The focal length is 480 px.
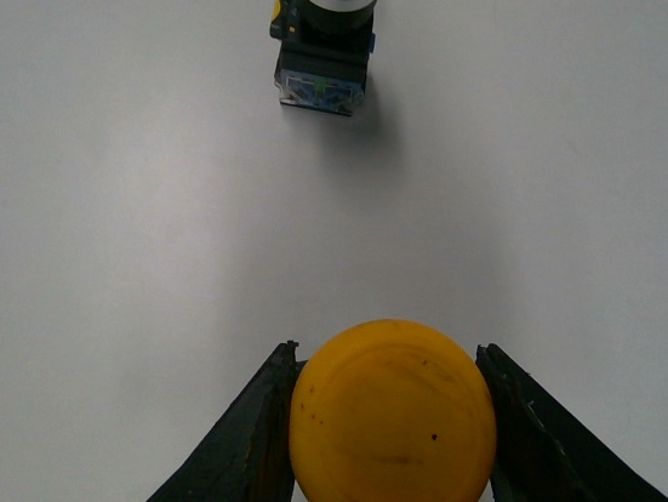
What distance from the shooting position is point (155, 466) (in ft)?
0.55

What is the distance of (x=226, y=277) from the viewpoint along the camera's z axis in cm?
18.6

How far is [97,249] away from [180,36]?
9.8 centimetres

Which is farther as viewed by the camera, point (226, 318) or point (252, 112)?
point (252, 112)

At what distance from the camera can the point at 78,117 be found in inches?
7.60

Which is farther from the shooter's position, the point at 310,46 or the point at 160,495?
the point at 310,46

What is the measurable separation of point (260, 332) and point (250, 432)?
0.11 meters

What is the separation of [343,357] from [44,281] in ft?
0.47

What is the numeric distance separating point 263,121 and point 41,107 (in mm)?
88

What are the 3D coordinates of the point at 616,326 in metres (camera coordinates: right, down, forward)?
(0.120, 0.032, 0.203)

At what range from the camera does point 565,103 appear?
0.23m

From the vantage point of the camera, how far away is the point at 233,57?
20.9cm

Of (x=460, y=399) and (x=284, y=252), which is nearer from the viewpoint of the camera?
(x=460, y=399)

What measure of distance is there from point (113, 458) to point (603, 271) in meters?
0.21

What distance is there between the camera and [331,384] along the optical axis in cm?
8.2

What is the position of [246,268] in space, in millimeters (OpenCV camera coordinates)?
(-34, 7, 188)

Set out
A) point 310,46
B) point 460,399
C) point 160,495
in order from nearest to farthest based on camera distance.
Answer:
point 160,495
point 460,399
point 310,46

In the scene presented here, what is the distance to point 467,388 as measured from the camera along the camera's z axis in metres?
0.08

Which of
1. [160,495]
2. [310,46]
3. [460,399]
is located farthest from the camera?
[310,46]

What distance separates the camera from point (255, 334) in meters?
0.18

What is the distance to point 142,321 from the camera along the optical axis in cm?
17.8

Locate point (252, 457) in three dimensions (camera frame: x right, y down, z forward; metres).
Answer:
(-0.011, 0.029, 0.067)

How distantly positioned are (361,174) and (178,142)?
0.250ft
